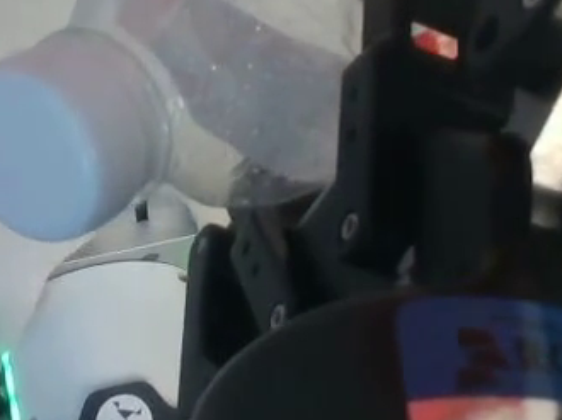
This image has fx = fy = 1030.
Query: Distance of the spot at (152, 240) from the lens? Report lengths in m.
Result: 0.715
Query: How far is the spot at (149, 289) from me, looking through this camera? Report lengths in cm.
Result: 72.7
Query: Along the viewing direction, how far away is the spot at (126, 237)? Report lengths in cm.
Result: 70.4
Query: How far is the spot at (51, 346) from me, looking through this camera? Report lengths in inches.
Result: 27.7
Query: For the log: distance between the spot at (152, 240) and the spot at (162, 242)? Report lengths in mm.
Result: 7
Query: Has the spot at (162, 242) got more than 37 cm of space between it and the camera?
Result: yes
